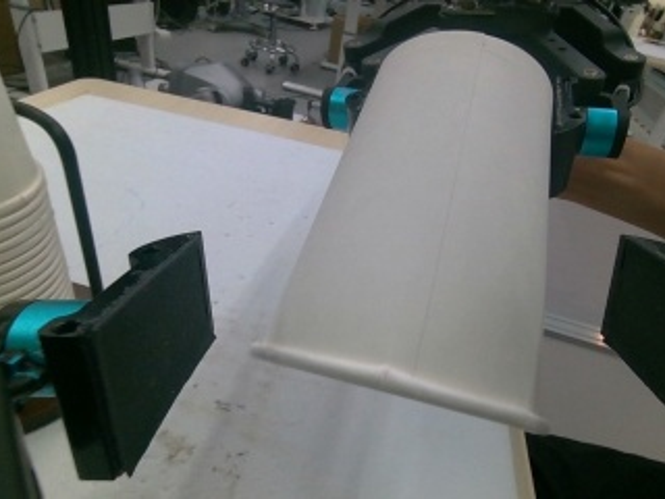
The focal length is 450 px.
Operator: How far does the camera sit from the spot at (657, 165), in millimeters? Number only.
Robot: 259
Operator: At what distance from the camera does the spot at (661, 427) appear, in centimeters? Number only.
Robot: 102.9
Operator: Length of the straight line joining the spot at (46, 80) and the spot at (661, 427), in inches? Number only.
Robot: 103.7
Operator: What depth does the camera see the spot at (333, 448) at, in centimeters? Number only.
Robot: 23.8
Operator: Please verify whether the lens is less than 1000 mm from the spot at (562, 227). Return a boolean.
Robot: false
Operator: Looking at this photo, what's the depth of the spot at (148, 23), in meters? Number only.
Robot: 2.346
